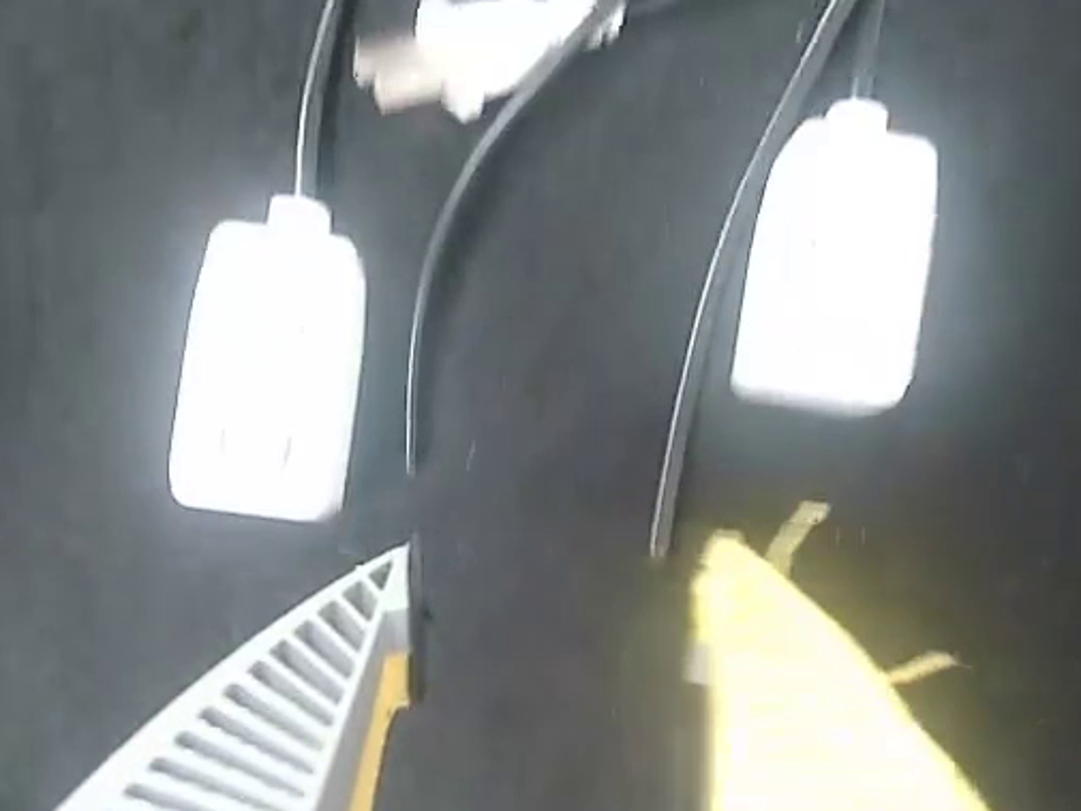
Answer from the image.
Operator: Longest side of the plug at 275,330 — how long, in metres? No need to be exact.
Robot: Probably 0.06m.
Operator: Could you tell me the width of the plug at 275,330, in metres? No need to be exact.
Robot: About 0.03m across.
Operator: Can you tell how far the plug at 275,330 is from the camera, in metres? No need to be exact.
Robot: It's roughly 0.18m from the lens.
